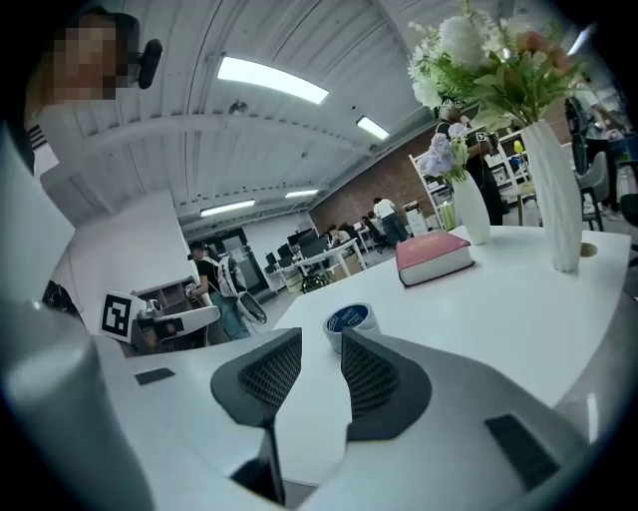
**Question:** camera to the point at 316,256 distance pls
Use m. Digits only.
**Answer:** 2.68

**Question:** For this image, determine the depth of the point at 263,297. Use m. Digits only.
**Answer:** 4.57

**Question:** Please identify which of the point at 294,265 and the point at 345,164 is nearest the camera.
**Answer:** point at 294,265

